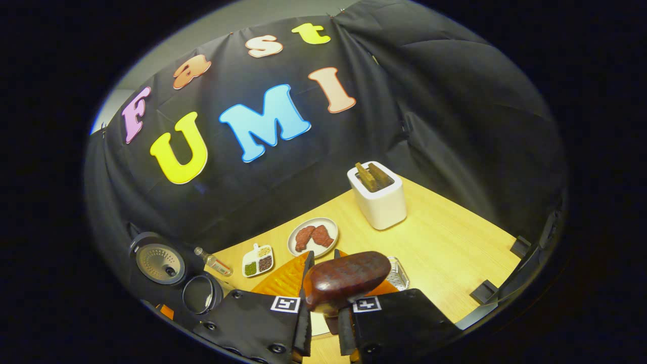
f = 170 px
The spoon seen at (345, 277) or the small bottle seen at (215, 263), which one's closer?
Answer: spoon
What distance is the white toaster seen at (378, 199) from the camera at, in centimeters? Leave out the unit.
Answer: 41.7
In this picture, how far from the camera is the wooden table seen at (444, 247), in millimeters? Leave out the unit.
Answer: 323
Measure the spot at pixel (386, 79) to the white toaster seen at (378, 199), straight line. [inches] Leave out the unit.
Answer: 31.8
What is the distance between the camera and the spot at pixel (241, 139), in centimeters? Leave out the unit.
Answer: 60.7
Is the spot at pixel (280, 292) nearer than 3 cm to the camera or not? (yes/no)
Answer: No
